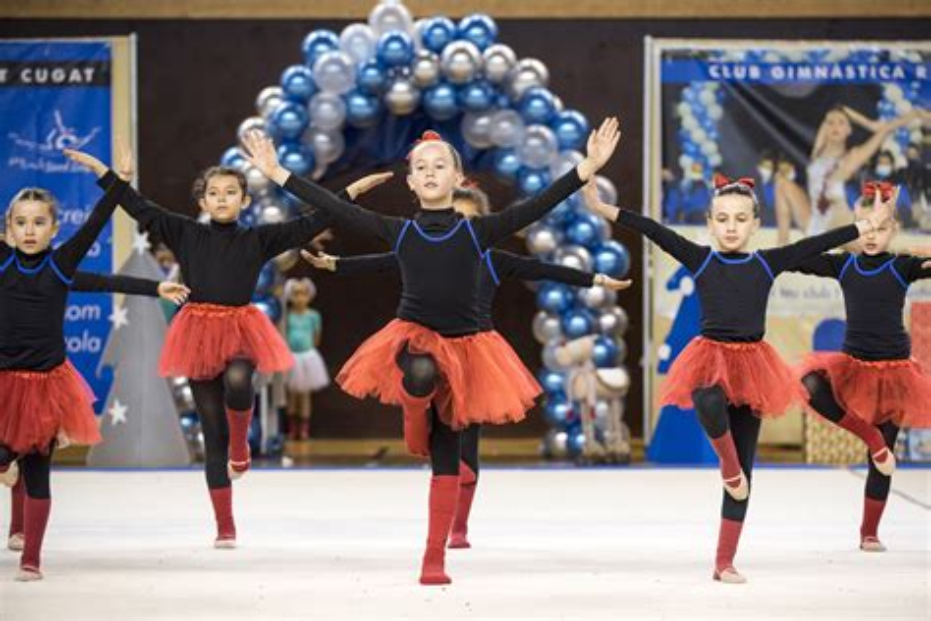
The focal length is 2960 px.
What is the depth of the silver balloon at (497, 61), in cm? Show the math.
Edges: (499, 43), (499, 83)
Physical size ≈ 23.9 cm
Size in pixels = 83 − 43 = 40 px
Distance from the camera = focal length × physical size / size in pixels = 2960 × 23.9 / 40 = 1768.6 cm
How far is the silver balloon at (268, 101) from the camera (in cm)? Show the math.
Edges: (282, 88), (258, 113)
Physical size ≈ 21.6 cm
Size in pixels = √((282 − 258)² + (113 − 88)²) = 35 px
Distance from the camera = focal length × physical size / size in pixels = 2960 × 21.6 / 35 = 1826.7 cm
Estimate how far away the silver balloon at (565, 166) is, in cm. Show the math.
Edges: (550, 172), (580, 152)
Physical size ≈ 21.8 cm
Size in pixels = √((580 − 550)² + (172 − 152)²) = 36 px
Distance from the camera = focal length × physical size / size in pixels = 2960 × 21.8 / 36 = 1792.4 cm
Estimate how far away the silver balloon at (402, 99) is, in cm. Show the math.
Edges: (401, 78), (401, 115)
Physical size ≈ 22.0 cm
Size in pixels = 115 − 78 = 37 px
Distance from the camera = focal length × physical size / size in pixels = 2960 × 22.0 / 37 = 1760.0 cm
